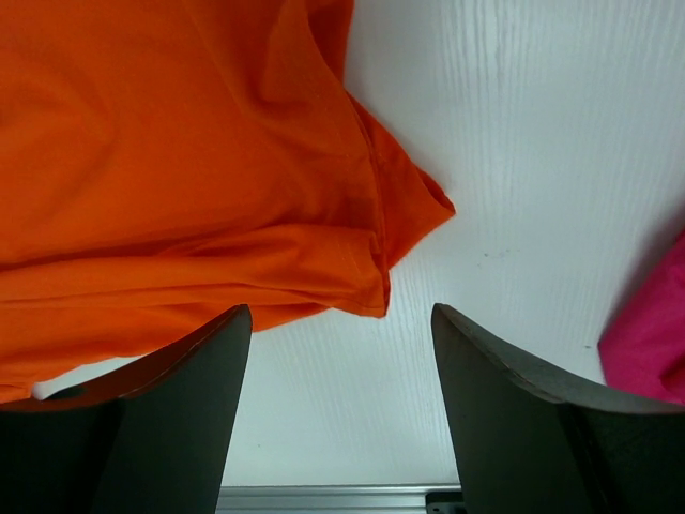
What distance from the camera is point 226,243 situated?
24.2 centimetres

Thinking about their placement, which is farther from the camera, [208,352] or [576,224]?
[576,224]

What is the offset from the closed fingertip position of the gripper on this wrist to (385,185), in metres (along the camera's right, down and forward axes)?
(0.023, -0.058, 0.071)

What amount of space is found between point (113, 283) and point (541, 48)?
275 mm

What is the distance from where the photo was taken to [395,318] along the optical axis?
28.4 centimetres

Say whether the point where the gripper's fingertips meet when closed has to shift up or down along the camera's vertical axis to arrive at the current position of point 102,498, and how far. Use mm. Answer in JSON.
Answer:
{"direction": "down", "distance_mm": 19}

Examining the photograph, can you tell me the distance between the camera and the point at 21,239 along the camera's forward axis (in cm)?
26.1

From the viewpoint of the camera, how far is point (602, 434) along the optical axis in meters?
0.052

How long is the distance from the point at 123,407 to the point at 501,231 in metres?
0.219

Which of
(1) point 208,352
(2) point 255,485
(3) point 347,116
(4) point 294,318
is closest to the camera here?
(1) point 208,352

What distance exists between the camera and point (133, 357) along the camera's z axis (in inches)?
12.20

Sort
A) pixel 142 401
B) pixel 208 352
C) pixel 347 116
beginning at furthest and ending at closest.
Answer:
pixel 347 116
pixel 208 352
pixel 142 401

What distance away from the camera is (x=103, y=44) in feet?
0.632

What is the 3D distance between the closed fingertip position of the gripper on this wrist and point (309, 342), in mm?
160

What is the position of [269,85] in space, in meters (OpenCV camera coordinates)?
(-0.034, -0.080, 0.188)

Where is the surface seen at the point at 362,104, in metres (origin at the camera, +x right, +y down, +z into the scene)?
(0.009, -0.077, 0.204)

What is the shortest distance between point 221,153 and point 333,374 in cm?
18.6

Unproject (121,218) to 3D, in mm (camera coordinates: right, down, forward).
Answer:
(-132, -26, 247)

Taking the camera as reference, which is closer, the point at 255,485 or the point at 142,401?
the point at 142,401

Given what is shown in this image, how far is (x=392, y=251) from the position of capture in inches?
9.34

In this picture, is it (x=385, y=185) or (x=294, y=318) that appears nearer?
(x=385, y=185)

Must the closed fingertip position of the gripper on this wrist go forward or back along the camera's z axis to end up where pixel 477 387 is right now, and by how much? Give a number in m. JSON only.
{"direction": "back", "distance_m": 0.050}

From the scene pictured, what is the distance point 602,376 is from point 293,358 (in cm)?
22.8

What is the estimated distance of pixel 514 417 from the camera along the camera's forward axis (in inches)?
3.09

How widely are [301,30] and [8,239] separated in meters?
0.229

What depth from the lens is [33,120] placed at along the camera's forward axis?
0.215m

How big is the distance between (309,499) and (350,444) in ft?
0.371
